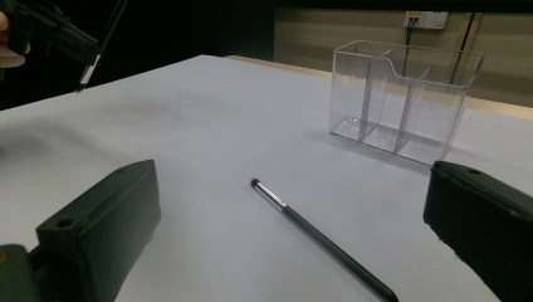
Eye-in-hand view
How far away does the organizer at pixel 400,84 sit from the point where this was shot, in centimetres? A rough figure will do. 26
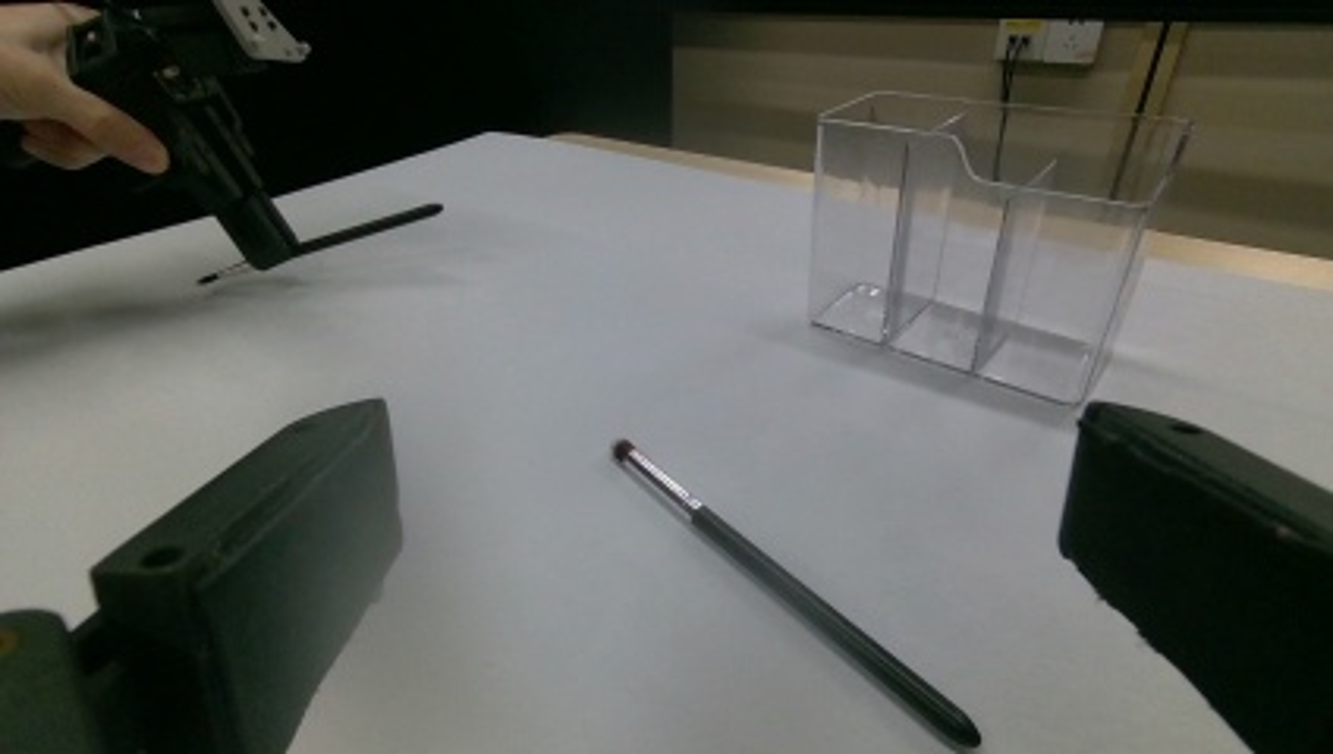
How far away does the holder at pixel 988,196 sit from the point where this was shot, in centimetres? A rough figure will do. 26
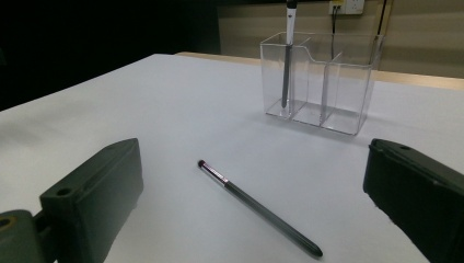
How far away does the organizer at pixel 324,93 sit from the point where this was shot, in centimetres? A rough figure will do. 27
